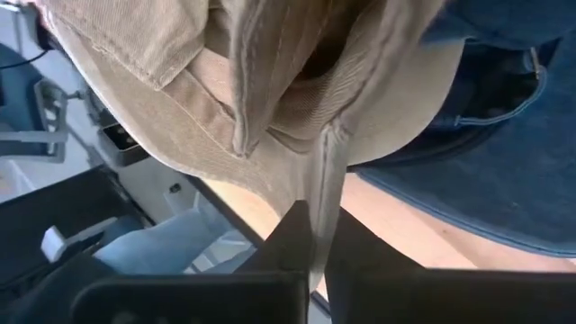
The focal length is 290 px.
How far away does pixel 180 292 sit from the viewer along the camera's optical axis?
0.035 metres

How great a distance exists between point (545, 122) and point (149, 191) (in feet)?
8.059

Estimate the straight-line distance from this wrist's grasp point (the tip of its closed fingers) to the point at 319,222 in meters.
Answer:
0.022

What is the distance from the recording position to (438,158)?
0.167m

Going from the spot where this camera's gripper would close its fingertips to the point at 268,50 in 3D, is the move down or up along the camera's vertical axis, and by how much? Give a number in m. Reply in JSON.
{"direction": "up", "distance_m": 0.058}

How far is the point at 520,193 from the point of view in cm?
14.9

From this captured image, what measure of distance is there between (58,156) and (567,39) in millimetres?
2095

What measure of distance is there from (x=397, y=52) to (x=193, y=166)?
0.324 feet

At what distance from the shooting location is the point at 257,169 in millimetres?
135

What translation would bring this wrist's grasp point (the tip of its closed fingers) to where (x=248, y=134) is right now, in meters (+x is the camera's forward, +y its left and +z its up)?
(0.011, 0.025, 0.031)

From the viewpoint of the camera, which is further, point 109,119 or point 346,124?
point 109,119

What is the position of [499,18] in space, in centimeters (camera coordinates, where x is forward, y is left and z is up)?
(10.4, -7.7, 5.3)

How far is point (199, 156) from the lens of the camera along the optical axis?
0.453ft

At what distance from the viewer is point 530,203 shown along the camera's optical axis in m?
0.147

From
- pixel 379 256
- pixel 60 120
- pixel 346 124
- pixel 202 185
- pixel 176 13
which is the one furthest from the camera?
pixel 60 120

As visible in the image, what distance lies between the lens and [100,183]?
242.0 cm

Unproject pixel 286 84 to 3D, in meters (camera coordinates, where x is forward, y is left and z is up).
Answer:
(0.117, -0.001, 0.032)

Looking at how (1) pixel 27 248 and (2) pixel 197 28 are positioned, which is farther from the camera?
(1) pixel 27 248

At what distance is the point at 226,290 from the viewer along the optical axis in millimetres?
35

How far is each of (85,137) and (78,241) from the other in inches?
54.18

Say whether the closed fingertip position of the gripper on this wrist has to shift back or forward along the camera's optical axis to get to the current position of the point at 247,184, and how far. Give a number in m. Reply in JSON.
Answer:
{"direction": "forward", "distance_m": 0.029}

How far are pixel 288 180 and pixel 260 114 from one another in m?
0.030

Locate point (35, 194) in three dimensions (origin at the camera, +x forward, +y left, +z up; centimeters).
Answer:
(206.3, 178.0, -21.4)

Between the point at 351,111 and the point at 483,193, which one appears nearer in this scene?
the point at 351,111

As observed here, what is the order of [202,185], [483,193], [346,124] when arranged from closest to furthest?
[346,124] < [483,193] < [202,185]

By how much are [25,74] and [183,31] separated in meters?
1.732

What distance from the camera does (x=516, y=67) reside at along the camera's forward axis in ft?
0.480
